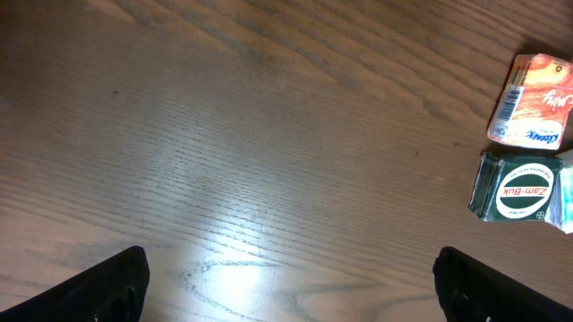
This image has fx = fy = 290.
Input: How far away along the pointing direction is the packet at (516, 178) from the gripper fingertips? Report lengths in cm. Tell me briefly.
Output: Close to 15.6 centimetres.
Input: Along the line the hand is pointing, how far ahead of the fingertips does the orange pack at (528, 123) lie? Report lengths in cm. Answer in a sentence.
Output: That'd be 15.9 centimetres.
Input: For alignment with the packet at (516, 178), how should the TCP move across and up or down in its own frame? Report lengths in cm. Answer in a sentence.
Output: Shift 20.5 centimetres right and 5.5 centimetres down.
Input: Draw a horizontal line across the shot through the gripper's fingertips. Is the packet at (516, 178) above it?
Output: Yes.
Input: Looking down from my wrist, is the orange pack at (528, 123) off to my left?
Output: No.
